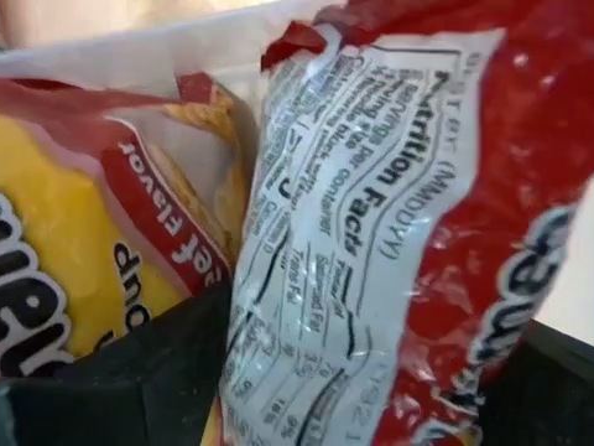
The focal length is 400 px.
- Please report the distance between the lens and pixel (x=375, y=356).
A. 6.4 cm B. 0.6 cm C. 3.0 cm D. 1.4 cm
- A.
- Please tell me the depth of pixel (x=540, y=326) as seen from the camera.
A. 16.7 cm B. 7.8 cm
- B.
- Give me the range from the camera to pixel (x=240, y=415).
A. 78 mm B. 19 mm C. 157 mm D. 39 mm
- A.
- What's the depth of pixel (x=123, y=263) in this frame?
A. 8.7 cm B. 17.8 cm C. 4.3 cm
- A.
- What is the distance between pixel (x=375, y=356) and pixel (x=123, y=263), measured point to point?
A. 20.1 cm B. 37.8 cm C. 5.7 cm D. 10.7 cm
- C.
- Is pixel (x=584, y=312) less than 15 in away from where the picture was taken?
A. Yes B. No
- A.
